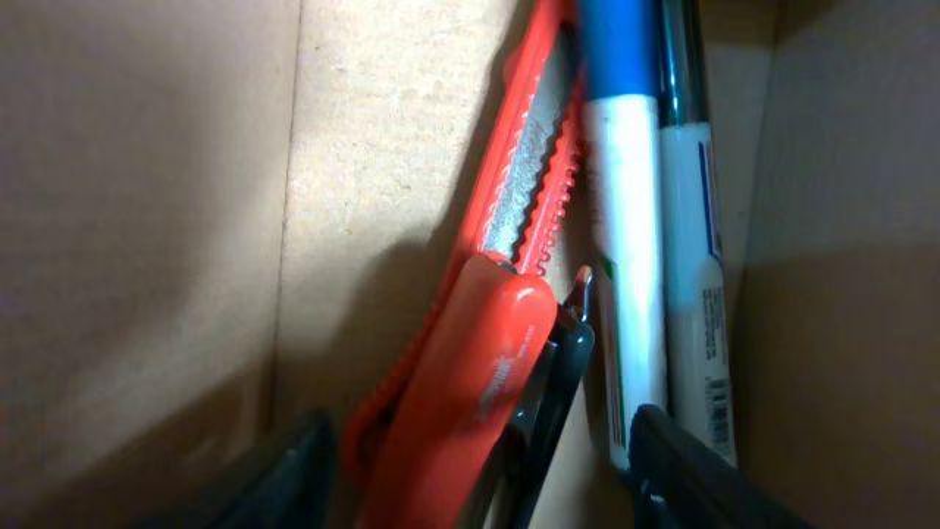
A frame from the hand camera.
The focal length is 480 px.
Give the straight-line distance between the blue-capped whiteboard marker at pixel (x=619, y=21) and the tool tip.

4.0 inches.

